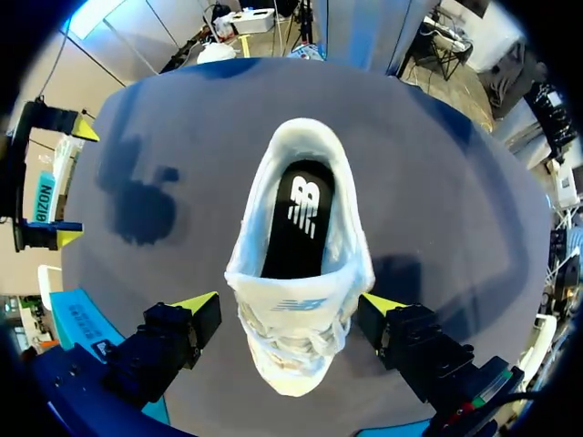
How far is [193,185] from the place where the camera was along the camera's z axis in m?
0.254

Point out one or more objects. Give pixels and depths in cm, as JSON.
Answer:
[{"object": "insole", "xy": [296, 219], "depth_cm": 18.9}]

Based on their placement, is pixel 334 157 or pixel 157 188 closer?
pixel 334 157

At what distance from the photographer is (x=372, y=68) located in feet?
1.478

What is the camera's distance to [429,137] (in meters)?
0.223

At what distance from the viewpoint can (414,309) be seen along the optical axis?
0.063m

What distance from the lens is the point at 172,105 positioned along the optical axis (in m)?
0.284

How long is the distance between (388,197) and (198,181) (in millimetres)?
263

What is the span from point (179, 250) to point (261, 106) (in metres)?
0.249

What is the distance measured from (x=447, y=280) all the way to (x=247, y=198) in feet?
1.007

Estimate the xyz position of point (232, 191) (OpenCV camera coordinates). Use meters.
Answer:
(-0.076, -0.042, 0.245)

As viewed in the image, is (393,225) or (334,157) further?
(393,225)

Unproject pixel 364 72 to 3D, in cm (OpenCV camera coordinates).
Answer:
(13.4, -27.0, 24.7)

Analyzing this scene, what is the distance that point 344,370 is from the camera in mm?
202

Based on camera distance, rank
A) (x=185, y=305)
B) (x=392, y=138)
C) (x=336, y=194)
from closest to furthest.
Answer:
1. (x=185, y=305)
2. (x=336, y=194)
3. (x=392, y=138)

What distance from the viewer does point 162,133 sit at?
0.908ft

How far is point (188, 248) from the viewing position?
0.801 feet

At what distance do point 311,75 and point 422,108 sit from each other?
0.201 meters
